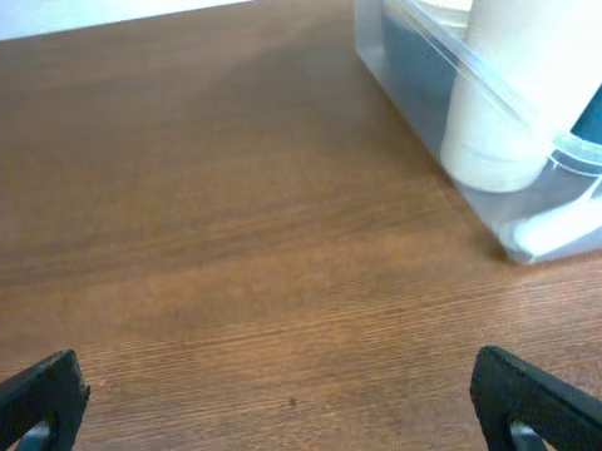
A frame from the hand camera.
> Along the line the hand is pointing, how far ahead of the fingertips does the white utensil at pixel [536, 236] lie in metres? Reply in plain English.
0.141 metres.
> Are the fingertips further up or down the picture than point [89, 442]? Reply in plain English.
The fingertips are further up in the picture.
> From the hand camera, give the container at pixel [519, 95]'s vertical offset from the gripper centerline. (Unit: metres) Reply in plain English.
0.042 metres up.
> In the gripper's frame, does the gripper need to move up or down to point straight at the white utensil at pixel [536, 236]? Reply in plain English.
The gripper should go down.
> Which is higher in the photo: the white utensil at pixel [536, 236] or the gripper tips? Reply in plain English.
In the photo, the white utensil at pixel [536, 236] appears higher than the gripper tips.
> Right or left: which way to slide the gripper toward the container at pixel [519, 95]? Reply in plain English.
Right, judging by the image.
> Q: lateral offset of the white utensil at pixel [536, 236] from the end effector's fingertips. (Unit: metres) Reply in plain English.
Around 0.150 metres right.
